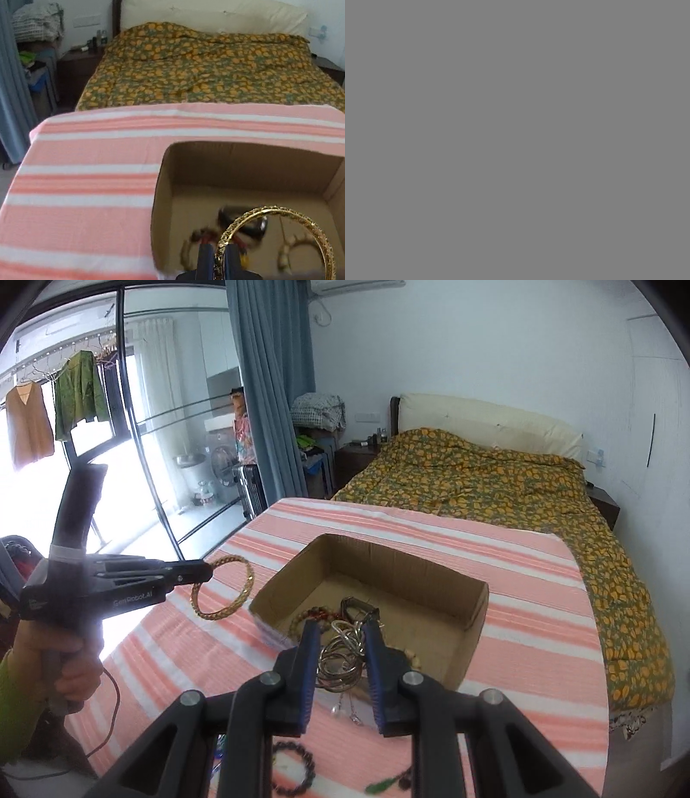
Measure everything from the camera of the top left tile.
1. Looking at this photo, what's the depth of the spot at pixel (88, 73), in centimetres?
It's about 217.8 cm away.
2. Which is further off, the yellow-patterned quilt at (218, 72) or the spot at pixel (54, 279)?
The yellow-patterned quilt at (218, 72).
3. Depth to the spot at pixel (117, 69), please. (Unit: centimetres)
The spot at pixel (117, 69) sits about 174.4 cm away.
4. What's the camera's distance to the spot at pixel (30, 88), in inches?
Estimated at 69.3 in.
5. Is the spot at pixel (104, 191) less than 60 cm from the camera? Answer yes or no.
yes
